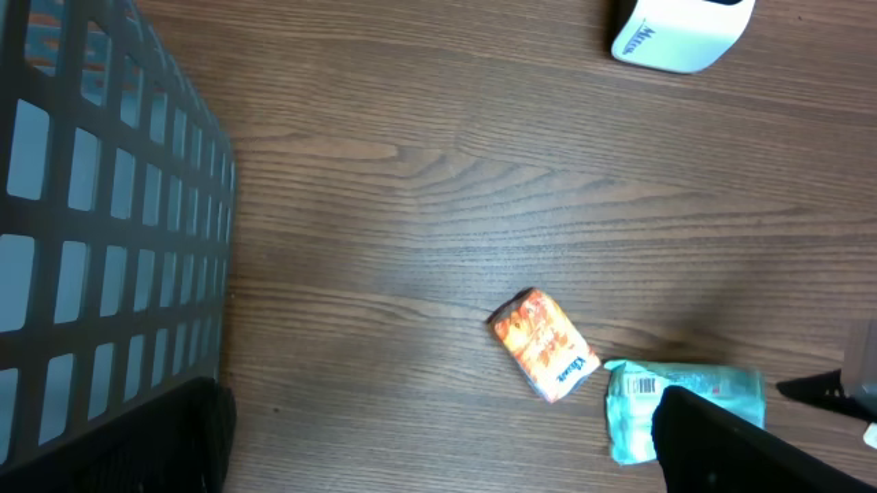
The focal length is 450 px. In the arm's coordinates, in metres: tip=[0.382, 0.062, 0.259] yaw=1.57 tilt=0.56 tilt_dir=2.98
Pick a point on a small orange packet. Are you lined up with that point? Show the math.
Small orange packet: pixel (555, 356)
Spot straight below the gripper: (405, 320)
Error right in the picture ~ 0.114 m
Error up in the picture ~ -0.025 m
Picture right, in the arm's axes = (cos(yaw), sin(yaw)) = (cos(1.57), sin(1.57)) = (0.001, 1.000)
Picture up, in the arm's axes = (-sin(yaw), cos(yaw)) = (-1.000, 0.001)
Move = error right * picture right + error up * picture up = 0.114 * (0.001, 1.000) + (-0.025) * (-1.000, 0.001) = (0.025, 0.114) m
Target = tip + move = (0.382, 0.062) + (0.025, 0.114) = (0.407, 0.176) m
Distance to move = sqrt(0.025**2 + 0.114**2) = 0.117 m
Lined up (within 0.02 m)? 0.117 >= 0.02, so no
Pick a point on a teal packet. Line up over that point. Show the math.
Teal packet: pixel (729, 385)
Spot straight below the gripper: (405, 320)
Error right in the picture ~ 0.253 m
Error up in the picture ~ -0.048 m
Picture right, in the arm's axes = (cos(yaw), sin(yaw)) = (cos(1.57), sin(1.57)) = (0.001, 1.000)
Picture up, in the arm's axes = (-sin(yaw), cos(yaw)) = (-1.000, 0.001)
Move = error right * picture right + error up * picture up = 0.253 * (0.001, 1.000) + (-0.048) * (-1.000, 0.001) = (0.048, 0.253) m
Target = tip + move = (0.382, 0.062) + (0.048, 0.253) = (0.430, 0.315) m
Distance to move = sqrt(0.048**2 + 0.253**2) = 0.258 m
Lined up to begin with (within 0.02 m)? 0.258 >= 0.02, so no
